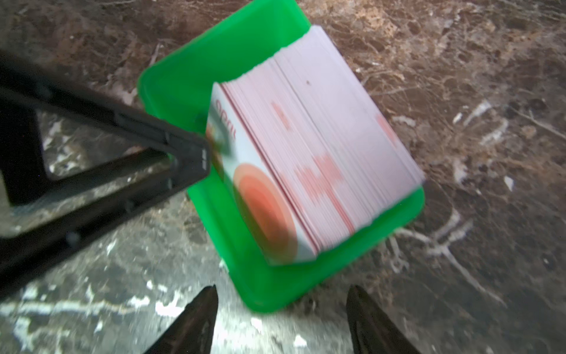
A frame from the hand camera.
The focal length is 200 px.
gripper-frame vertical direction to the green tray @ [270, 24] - up
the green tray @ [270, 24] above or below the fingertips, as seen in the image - above
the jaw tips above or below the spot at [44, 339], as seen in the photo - above
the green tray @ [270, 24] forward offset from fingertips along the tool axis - 7.3 centimeters
